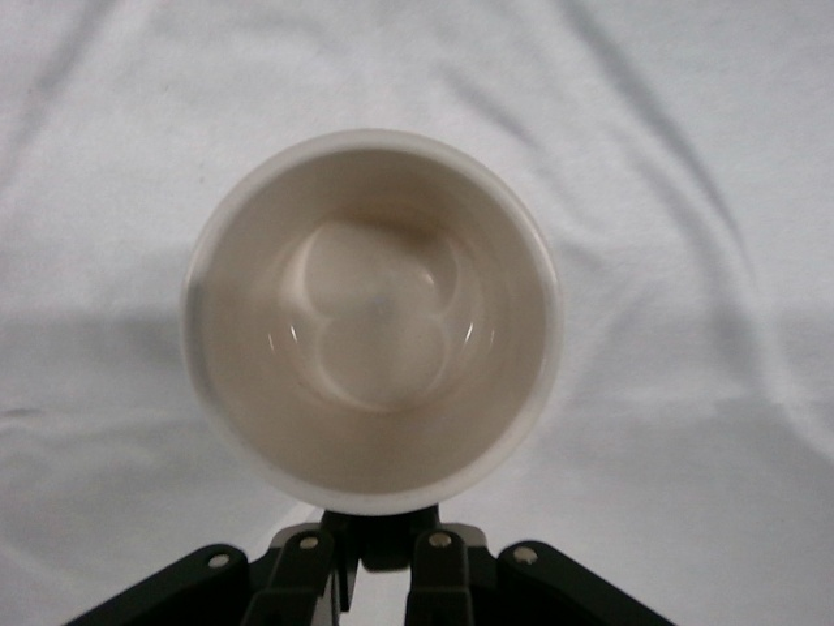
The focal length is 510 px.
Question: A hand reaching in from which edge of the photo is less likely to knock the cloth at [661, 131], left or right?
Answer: left

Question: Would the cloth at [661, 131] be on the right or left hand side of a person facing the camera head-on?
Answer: left

